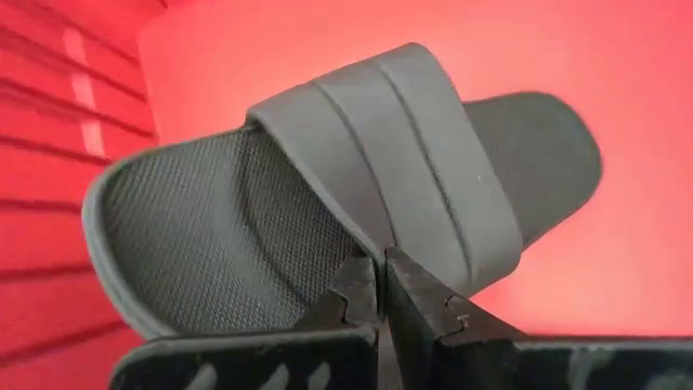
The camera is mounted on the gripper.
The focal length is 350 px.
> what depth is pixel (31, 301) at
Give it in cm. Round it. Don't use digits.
Sixteen centimetres
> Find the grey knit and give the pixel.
Not in view
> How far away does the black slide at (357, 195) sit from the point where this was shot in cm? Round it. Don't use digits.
Eleven centimetres
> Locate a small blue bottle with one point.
Not visible
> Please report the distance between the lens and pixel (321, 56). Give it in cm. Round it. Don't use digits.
Twenty-four centimetres
